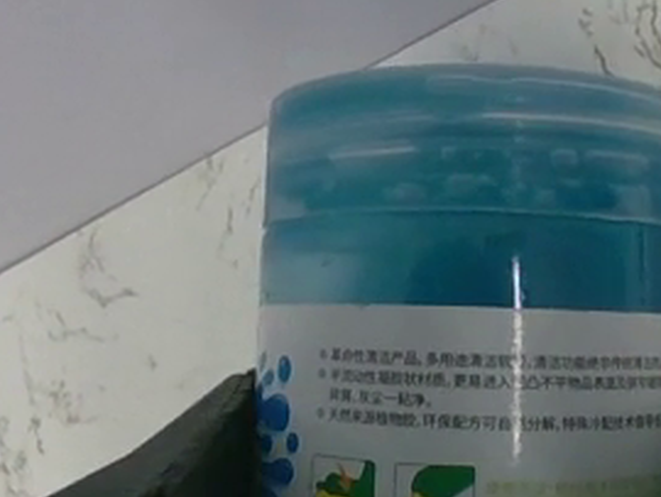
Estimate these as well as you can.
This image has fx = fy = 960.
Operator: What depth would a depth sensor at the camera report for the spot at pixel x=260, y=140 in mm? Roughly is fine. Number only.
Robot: 211
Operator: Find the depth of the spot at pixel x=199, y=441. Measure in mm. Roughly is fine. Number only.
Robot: 114
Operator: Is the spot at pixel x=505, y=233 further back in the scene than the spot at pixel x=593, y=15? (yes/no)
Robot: no
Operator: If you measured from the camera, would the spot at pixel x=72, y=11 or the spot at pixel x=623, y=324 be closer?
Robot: spot at pixel x=623, y=324
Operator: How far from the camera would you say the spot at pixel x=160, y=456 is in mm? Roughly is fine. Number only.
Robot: 111
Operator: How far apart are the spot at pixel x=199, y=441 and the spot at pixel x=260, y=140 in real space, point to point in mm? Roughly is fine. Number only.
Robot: 108
